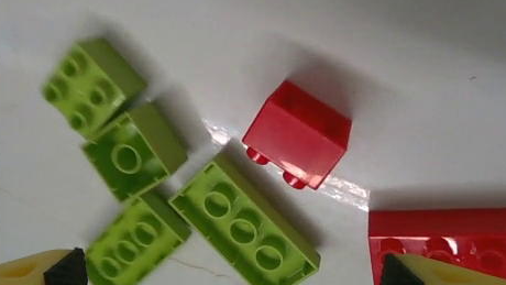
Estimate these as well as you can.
Query: Moving your eyes upward from the bottom of the picture, which do you hit first: the red lego @ (297, 133) or the lime green lego @ (219, 203)?
[A] the lime green lego
[B] the red lego
Result: A
Query: Which way, left or right in the image, would the red lego @ (297, 133) be shoved if the lime green lego @ (219, 203) were pushed straight into it?
[A] left
[B] right
Result: B
Query: If the image were rotated 90 degrees counterclockwise, would the lime green lego @ (219, 203) be above or below the red lego @ (297, 133)?
[A] below
[B] above
Result: A
